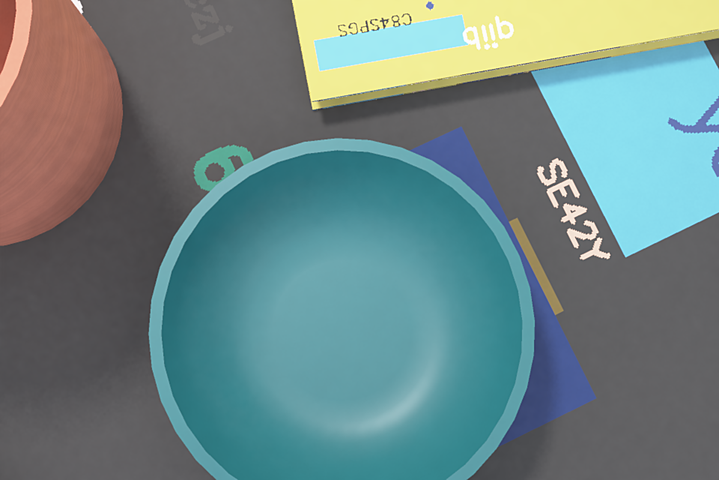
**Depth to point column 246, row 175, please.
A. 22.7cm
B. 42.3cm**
A.

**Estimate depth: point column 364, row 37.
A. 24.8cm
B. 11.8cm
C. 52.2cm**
A.

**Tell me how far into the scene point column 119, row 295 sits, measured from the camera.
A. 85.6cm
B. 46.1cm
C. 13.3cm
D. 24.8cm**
D.

